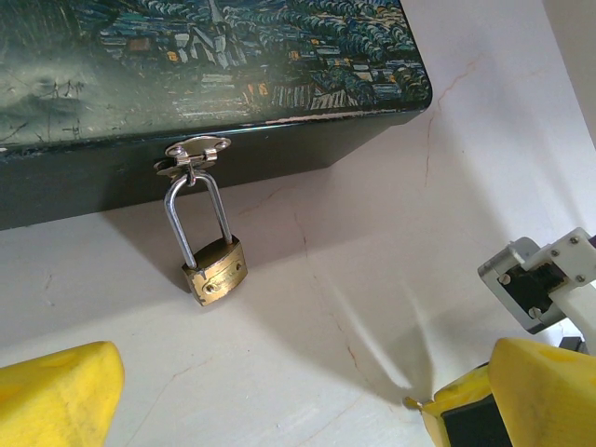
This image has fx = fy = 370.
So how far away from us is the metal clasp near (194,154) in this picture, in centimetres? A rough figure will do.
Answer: About 13 centimetres from the camera.
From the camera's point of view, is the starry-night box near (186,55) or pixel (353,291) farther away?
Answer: The more distant is pixel (353,291).
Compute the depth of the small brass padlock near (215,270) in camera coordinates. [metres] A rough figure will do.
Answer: Looks like 0.17 metres.
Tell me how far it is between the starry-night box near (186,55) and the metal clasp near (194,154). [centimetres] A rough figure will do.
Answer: 3 centimetres or so.
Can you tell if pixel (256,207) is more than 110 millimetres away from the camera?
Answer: Yep.
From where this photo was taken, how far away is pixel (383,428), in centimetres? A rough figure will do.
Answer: 22 centimetres from the camera.
